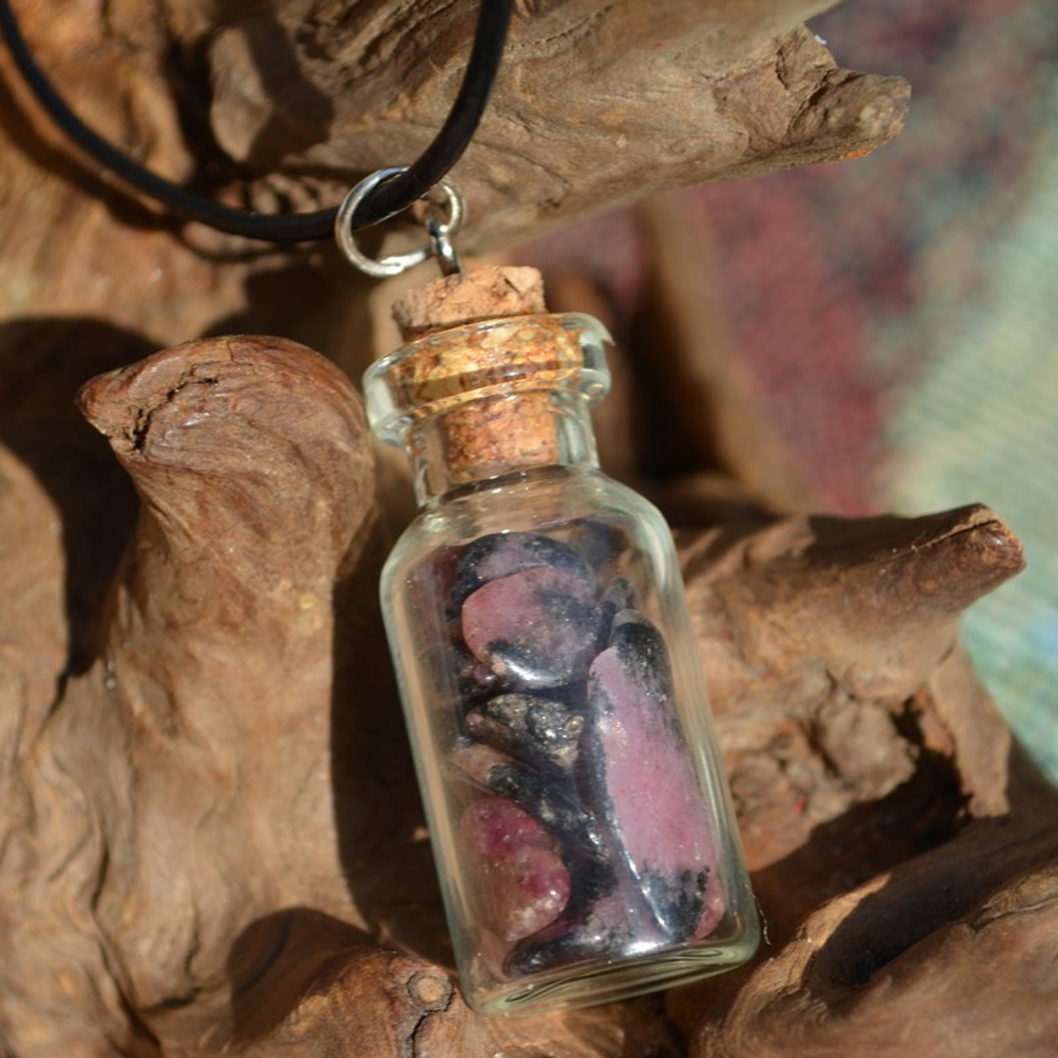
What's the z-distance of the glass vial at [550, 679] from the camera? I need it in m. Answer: Approximately 0.099 m.
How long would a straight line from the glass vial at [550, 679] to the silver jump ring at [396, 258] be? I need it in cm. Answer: It comes to 2.5 cm.
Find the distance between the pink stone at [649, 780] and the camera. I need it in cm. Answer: Around 10.0 cm.
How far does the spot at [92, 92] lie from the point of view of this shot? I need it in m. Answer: 0.115 m from the camera.
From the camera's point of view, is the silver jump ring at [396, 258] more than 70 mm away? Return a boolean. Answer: True
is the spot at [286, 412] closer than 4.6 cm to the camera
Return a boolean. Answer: False
